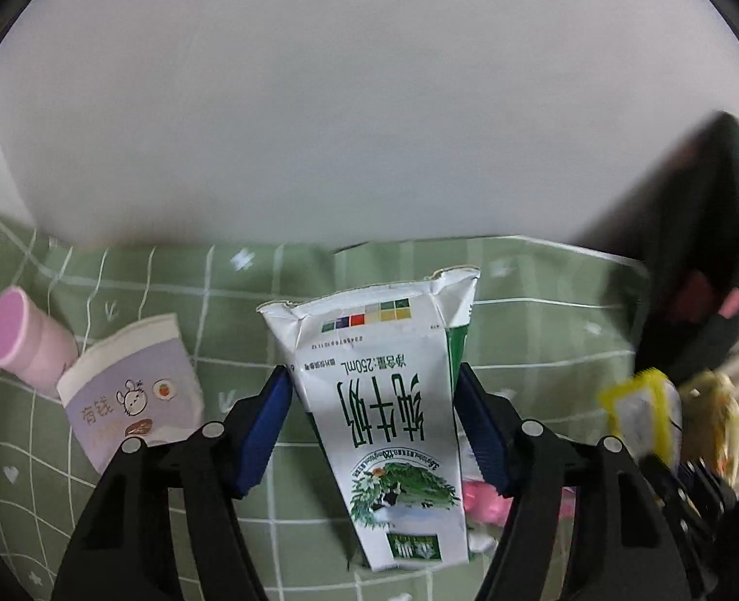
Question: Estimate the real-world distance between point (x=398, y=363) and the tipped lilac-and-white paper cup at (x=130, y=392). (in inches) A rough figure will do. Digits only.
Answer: 6

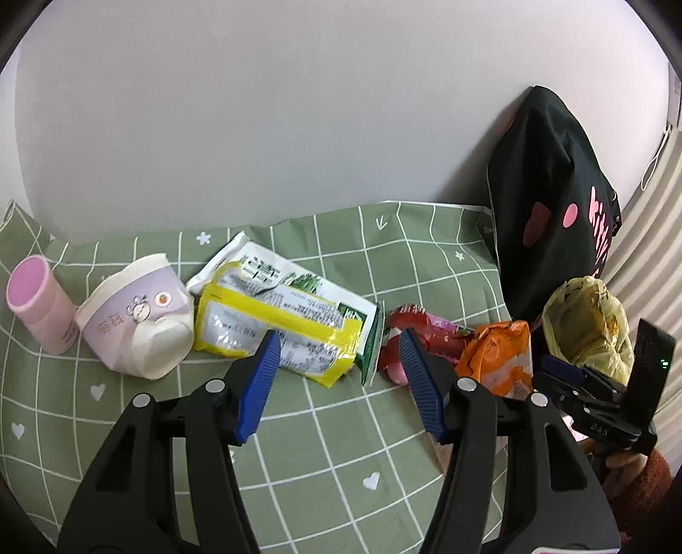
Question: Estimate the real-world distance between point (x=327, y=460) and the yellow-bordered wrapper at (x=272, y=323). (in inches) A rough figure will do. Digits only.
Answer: 4

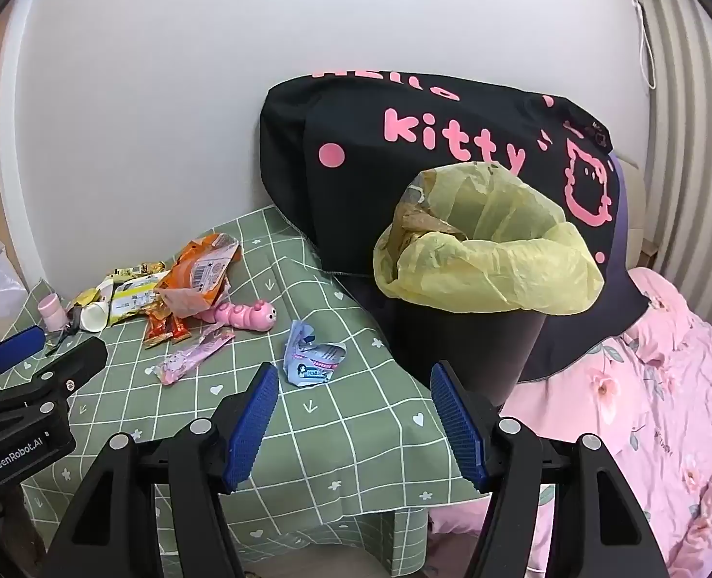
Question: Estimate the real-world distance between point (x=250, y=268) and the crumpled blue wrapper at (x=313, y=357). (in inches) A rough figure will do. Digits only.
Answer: 7

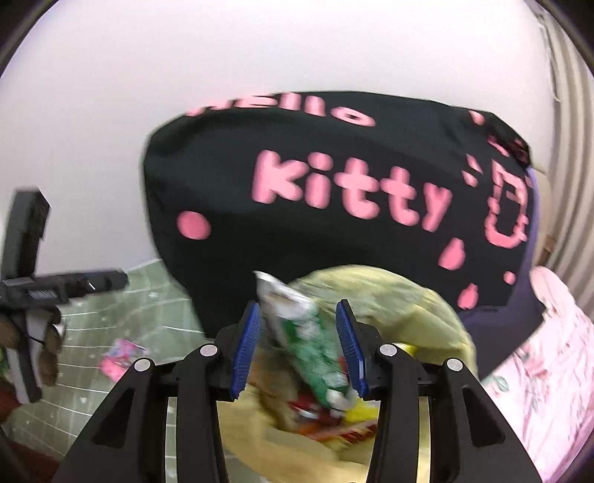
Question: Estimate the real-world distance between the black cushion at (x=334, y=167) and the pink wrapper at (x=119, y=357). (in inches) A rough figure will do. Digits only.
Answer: 18

